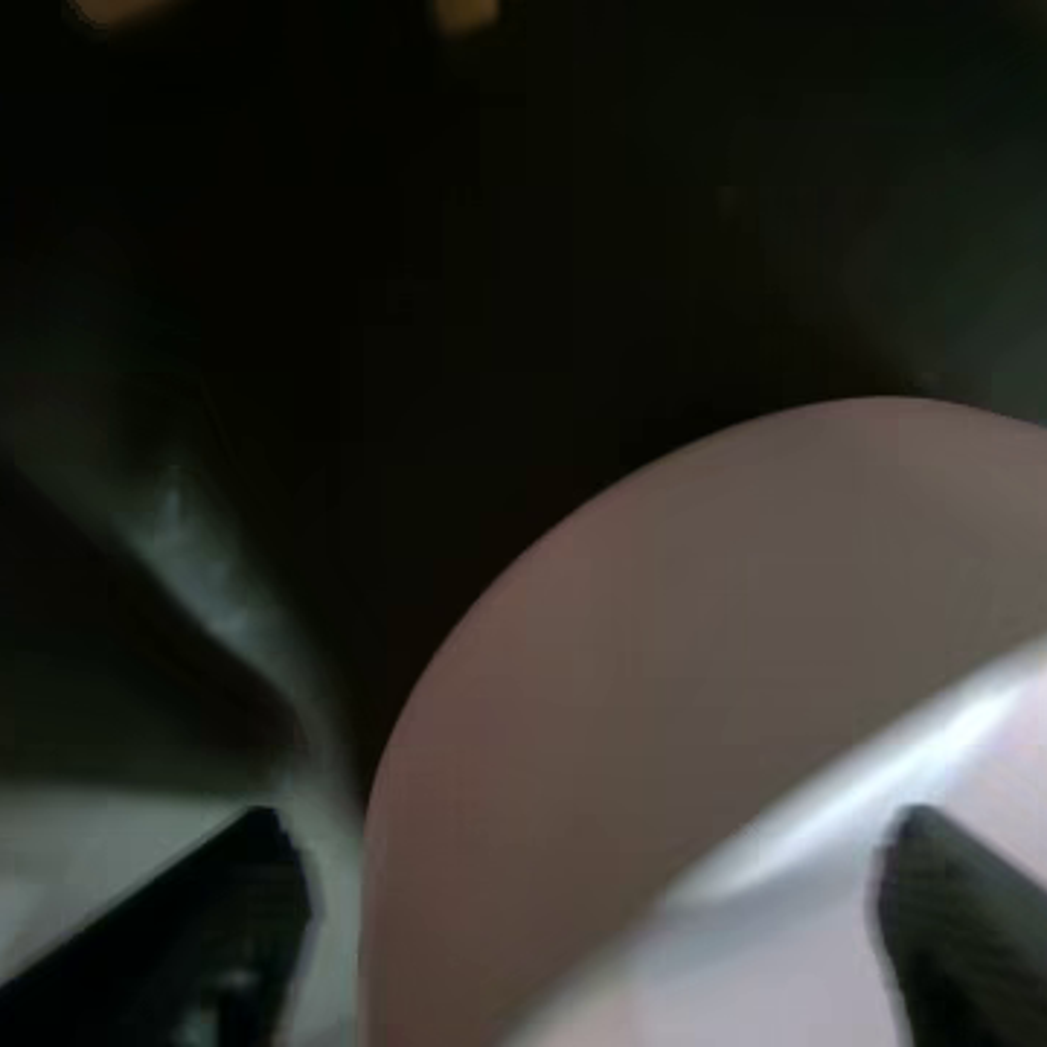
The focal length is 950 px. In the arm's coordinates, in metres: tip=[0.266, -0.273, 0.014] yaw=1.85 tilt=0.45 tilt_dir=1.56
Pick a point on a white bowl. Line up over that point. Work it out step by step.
White bowl: pixel (868, 699)
Spot straight below the gripper: (496, 718)
Offset right in the picture ≈ 0.009 m
Offset up in the picture ≈ 0.039 m
Picture right, in the arm's axes = (cos(yaw), sin(yaw)) = (cos(1.85), sin(1.85)) = (-0.276, 0.961)
Picture up, in the arm's axes = (-sin(yaw), cos(yaw)) = (-0.961, -0.276)
Move = offset right × picture right + offset up × picture up = 0.009 × (-0.276, 0.961) + 0.039 × (-0.961, -0.276) = (-0.040, -0.002) m
Target = tip + move = (0.266, -0.273) + (-0.040, -0.002) = (0.226, -0.275) m
Length of the move = √((-0.040)² + (-0.002)²) = 0.040 m
Lined up already (within 0.02 m)? 0.040 ≥ 0.02, so no
